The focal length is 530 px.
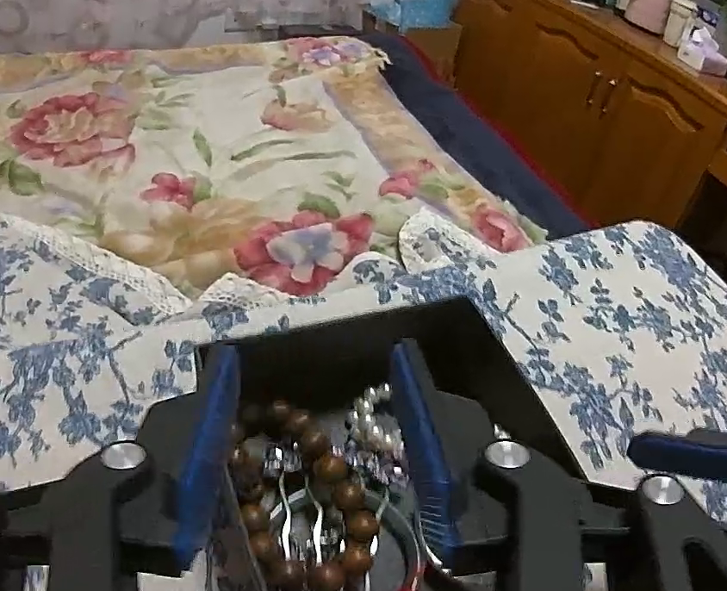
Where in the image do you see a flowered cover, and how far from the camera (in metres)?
(144,162), 0.824 metres

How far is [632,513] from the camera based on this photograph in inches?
2.87

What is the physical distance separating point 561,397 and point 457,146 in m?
0.843

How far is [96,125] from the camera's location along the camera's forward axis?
0.876 meters

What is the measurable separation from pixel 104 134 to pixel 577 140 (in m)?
1.282

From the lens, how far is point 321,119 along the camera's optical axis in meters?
1.023

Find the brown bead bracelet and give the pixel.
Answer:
(324,496)

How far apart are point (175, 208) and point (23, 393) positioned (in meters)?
0.564

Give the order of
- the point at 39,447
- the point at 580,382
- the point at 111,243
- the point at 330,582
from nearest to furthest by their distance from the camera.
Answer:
the point at 330,582, the point at 39,447, the point at 580,382, the point at 111,243

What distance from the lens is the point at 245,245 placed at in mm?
696

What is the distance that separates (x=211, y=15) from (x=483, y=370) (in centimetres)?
196.7

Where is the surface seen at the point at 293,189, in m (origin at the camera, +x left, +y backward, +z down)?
(0.113, -0.837, -0.169)

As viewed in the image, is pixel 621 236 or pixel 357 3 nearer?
pixel 621 236

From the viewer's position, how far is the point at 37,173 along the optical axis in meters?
0.740

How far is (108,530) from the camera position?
0.201 ft

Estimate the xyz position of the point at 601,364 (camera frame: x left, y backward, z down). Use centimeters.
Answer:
(-15.0, -31.1, 4.7)

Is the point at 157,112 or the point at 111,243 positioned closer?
the point at 111,243

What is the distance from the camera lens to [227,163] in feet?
2.844

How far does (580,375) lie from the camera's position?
30.1 centimetres
